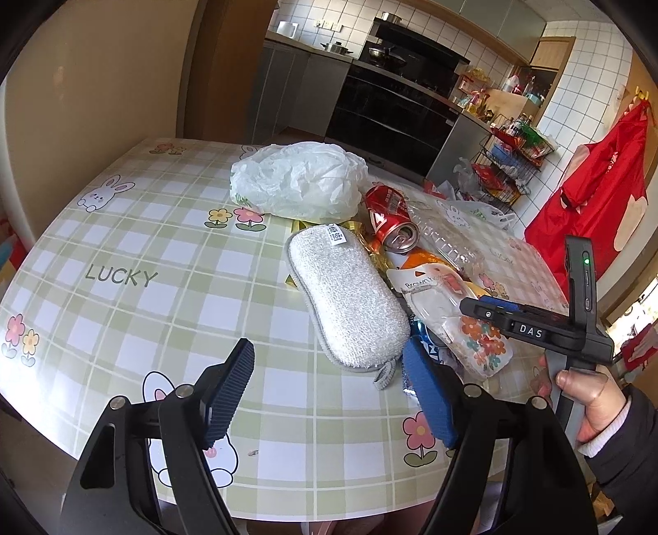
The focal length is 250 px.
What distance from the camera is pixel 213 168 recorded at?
36.8 centimetres

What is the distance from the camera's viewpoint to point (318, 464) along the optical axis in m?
0.151

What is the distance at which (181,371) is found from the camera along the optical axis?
0.546 feet

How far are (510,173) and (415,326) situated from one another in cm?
153.3

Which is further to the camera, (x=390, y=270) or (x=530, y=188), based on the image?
(x=530, y=188)

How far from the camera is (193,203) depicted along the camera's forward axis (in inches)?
11.67

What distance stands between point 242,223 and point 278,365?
7.22 inches

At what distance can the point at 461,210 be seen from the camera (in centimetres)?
58.7

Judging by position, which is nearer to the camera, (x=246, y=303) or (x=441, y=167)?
(x=246, y=303)

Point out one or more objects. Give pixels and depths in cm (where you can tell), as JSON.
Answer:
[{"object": "checked tablecloth", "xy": [123, 255], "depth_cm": 21.0}, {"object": "white plastic bag", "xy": [296, 185], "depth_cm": 26.5}, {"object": "red apron", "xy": [592, 193]}, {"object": "crushed blue can", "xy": [423, 341]}, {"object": "wire rack", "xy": [506, 161]}, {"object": "black oven", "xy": [391, 107], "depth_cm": 157.6}]

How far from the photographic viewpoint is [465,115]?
1.447 meters

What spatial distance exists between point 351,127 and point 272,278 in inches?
75.25

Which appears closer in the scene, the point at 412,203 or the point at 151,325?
the point at 151,325

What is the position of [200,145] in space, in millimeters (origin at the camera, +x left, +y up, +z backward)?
(254, 256, -414)

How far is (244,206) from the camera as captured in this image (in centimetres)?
30.2

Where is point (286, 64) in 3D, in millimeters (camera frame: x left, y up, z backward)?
(235, 1213, -1082)

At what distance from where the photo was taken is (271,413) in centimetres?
17.0

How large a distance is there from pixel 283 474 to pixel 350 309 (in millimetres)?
152
